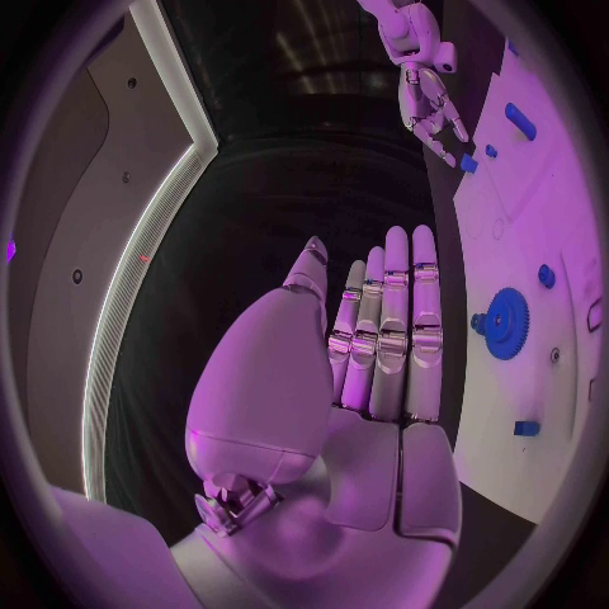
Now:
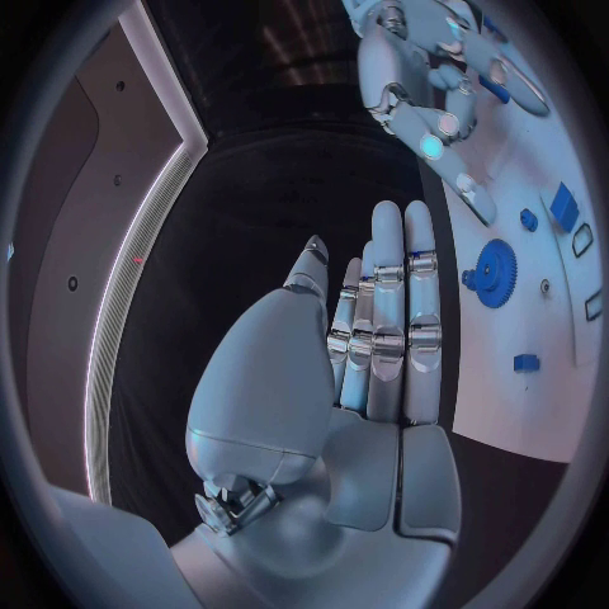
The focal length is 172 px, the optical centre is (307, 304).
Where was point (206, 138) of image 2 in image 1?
[216, 141]
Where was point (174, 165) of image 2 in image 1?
[184, 166]
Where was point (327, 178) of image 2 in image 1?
[336, 191]
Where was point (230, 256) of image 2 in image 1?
[235, 264]
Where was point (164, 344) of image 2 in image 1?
[165, 346]
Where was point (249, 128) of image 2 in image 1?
[260, 134]
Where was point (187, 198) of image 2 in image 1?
[195, 200]
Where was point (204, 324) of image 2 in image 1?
[206, 330]
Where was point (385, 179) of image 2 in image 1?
[394, 196]
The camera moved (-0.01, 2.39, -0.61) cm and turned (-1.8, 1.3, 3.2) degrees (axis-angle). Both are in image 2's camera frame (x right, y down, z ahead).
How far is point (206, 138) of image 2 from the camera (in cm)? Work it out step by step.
Match in image 1: (216, 141)
Lens distortion: too large to triangulate
Estimated depth ~ 116.4 cm
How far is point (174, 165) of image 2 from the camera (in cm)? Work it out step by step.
Match in image 1: (184, 166)
Lens distortion: too large to triangulate
Estimated depth ~ 95.4 cm
